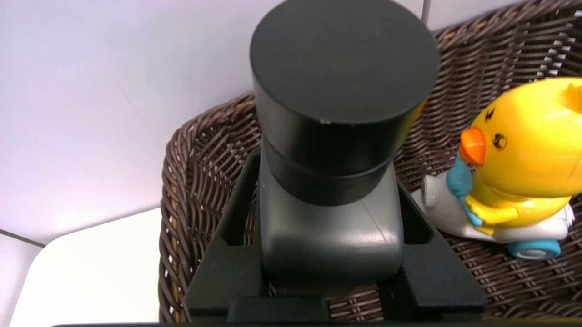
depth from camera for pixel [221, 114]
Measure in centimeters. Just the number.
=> 19.4
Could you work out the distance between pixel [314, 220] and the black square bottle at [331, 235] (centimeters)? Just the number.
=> 0.5
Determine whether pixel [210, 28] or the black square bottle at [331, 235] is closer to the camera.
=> black square bottle at [331, 235]
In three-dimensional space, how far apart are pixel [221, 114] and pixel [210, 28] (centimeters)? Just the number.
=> 5.3
